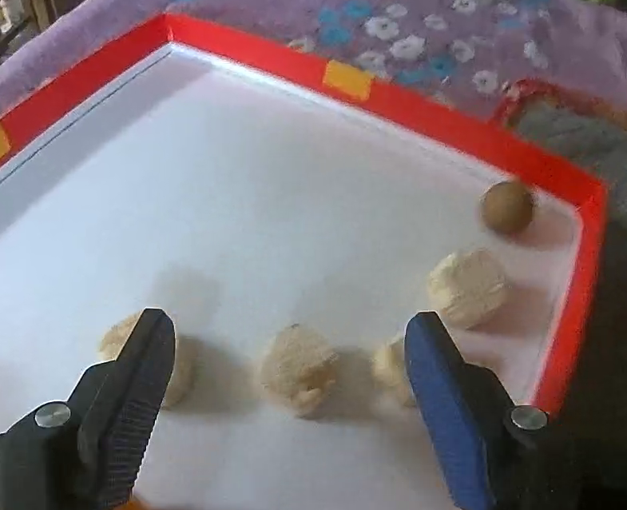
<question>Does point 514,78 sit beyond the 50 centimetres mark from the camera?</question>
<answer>no</answer>
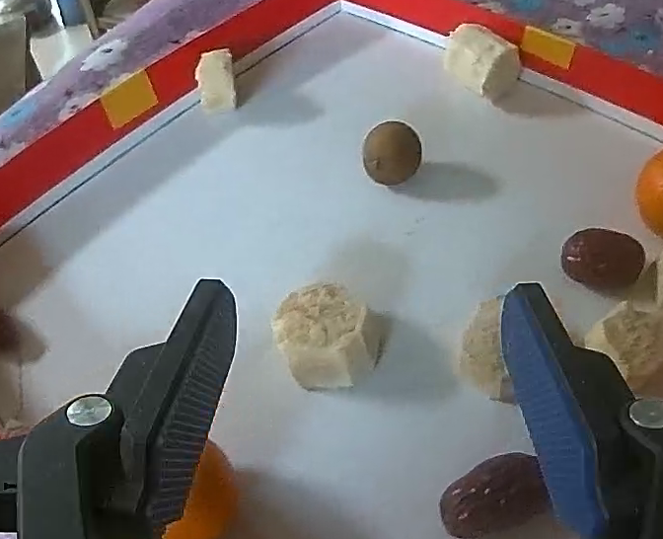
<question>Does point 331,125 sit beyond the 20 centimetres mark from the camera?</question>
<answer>yes</answer>
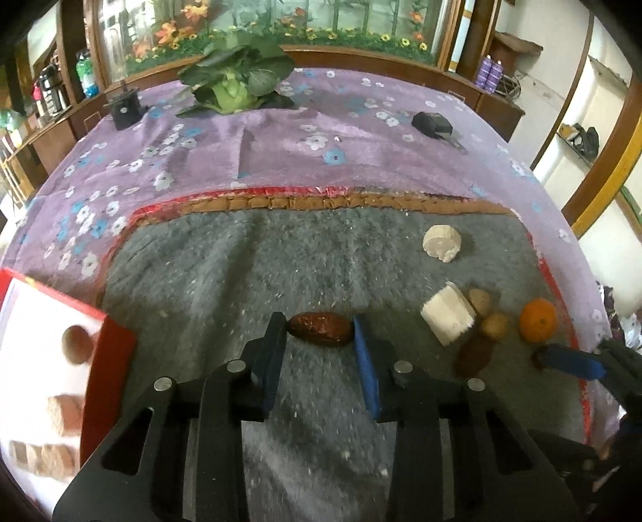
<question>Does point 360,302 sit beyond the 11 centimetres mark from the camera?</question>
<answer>yes</answer>
